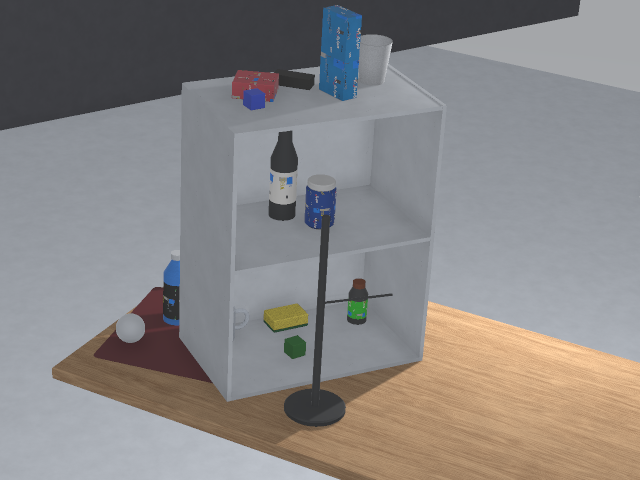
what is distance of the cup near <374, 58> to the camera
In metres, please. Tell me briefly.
3.18 metres from the camera.
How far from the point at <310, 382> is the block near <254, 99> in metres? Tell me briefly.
0.66 metres
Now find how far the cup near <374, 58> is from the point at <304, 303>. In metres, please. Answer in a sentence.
The distance is about 0.68 metres.
